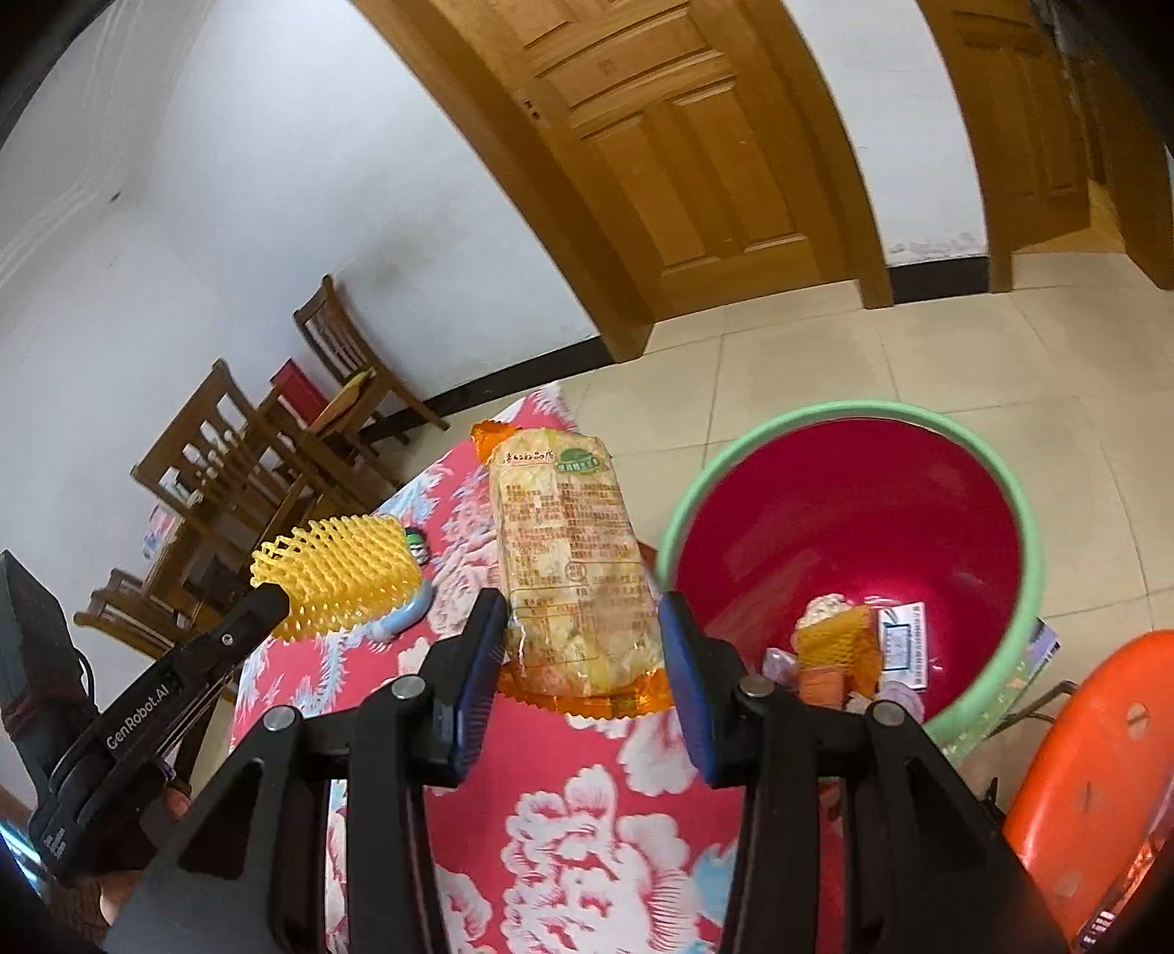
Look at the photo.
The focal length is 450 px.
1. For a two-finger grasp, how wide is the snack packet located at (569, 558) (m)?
roughly 0.039 meters
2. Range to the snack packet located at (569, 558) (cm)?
I'd estimate 11.8 centimeters.
